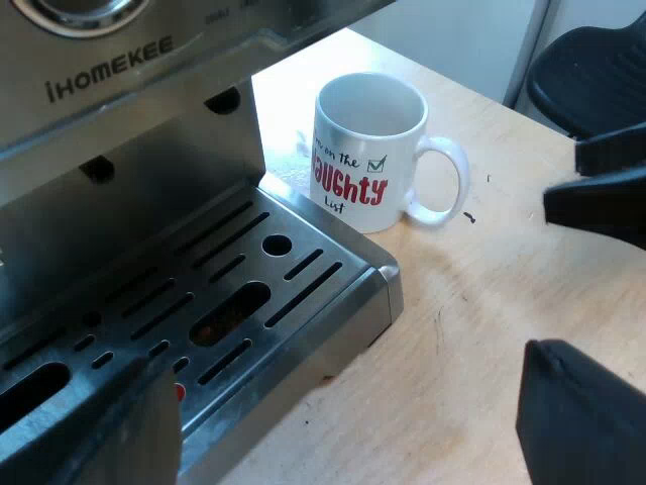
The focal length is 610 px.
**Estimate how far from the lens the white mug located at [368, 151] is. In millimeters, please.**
The depth is 411 millimeters.

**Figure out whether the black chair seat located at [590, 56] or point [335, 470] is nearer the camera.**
Going with point [335, 470].

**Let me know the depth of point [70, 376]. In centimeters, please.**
Somewhere near 31.4 centimeters.

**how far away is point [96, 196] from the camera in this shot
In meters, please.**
Roughly 0.319 meters from the viewpoint.

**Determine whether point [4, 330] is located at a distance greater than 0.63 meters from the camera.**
no

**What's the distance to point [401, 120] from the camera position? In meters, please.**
Its depth is about 0.462 meters.

